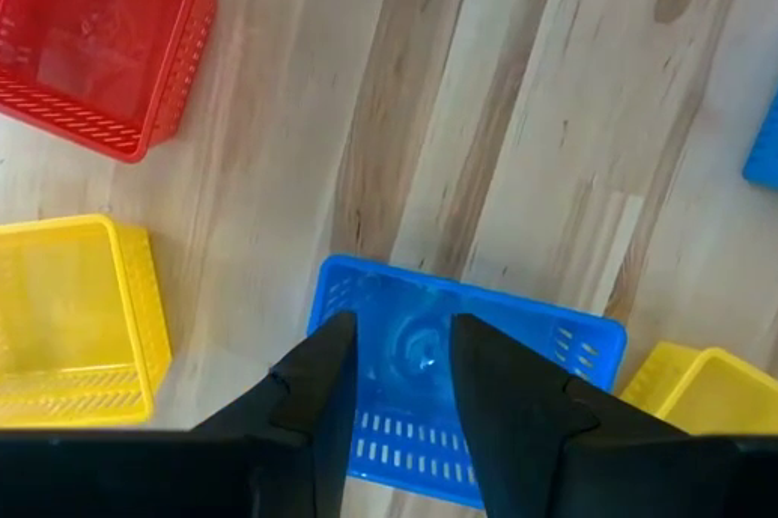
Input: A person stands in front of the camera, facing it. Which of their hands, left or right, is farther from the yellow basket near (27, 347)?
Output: left
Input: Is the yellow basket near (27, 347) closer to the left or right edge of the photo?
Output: left
